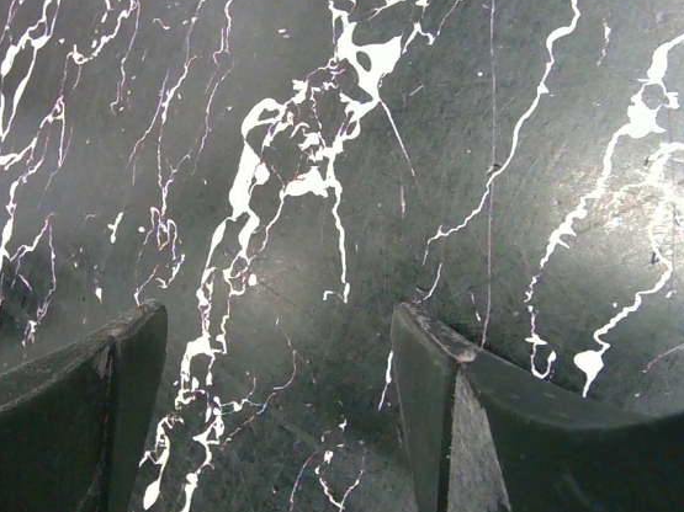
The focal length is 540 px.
Input: Camera-to-pixel (73, 149) range, in cm? Return JSON.
Output: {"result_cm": 28.1}
Input: How far does the camera sit from pixel (376, 4), in cm? Return JSON.
Output: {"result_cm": 19.7}
Input: Hey, which is nearer the camera, pixel (577, 300) or pixel (126, 123)? Return JSON.
Output: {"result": "pixel (577, 300)"}
Input: Pick the nearer of pixel (8, 427) and pixel (110, 28). Return JSON.
Output: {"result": "pixel (8, 427)"}
Input: If I'm looking through this camera, how far away is pixel (668, 255), in cm? Return JSON.
Output: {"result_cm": 14.9}
